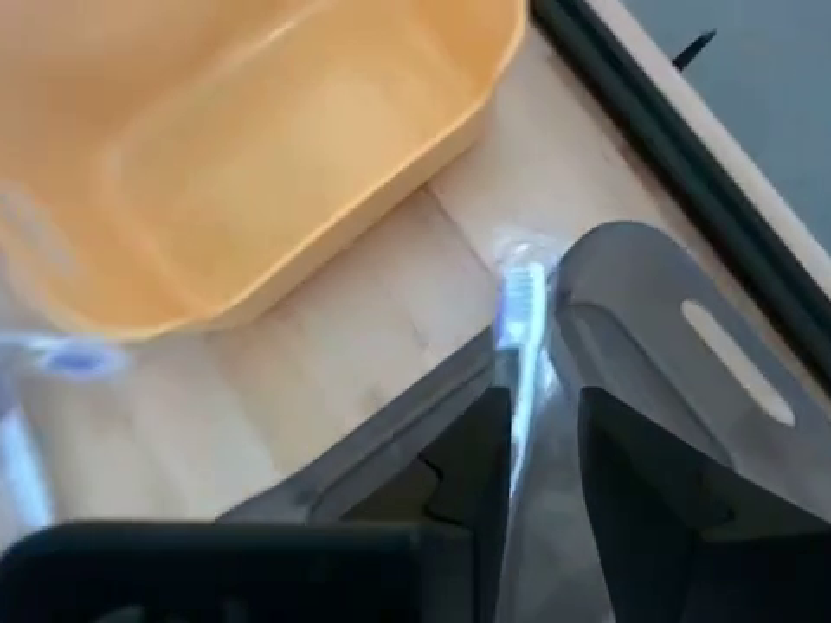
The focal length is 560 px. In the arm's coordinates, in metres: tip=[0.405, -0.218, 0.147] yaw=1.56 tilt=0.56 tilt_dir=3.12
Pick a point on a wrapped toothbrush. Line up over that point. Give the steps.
Wrapped toothbrush: at (520, 346)
Going straight down, the gripper lands at: (512, 419)
Offset right in the image ≈ 0.000 m
Offset up in the image ≈ 0.026 m
Image right, in the arm's axes = (cos(yaw), sin(yaw)) = (cos(1.56), sin(1.56)) = (0.011, 1.000)
Image up, in the arm's axes = (-sin(yaw), cos(yaw)) = (-1.000, 0.011)
Move = offset right × image right + offset up × image up = 0.000 × (0.011, 1.000) + 0.026 × (-1.000, 0.011) = (-0.026, 0.000) m
Goal = tip + move = (0.405, -0.218) + (-0.026, 0.000) = (0.379, -0.218) m
Length of the move = √((-0.026)² + 0.000²) = 0.026 m
Lined up to begin with (within 0.02 m)? 0.026 ≥ 0.02, so no
